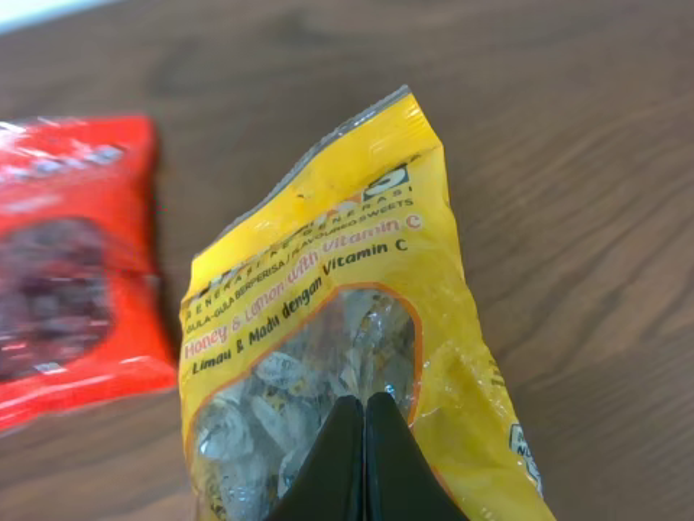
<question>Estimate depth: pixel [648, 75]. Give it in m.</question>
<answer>about 0.301 metres</answer>
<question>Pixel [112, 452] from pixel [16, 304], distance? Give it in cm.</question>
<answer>about 8.7 centimetres</answer>
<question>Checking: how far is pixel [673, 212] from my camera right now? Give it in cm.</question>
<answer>about 26.6 centimetres</answer>
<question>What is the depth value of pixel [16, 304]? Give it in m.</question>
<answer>about 0.234 metres</answer>
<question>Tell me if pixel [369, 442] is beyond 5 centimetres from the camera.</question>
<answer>yes</answer>
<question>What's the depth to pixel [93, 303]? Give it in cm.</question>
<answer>about 23.3 centimetres</answer>
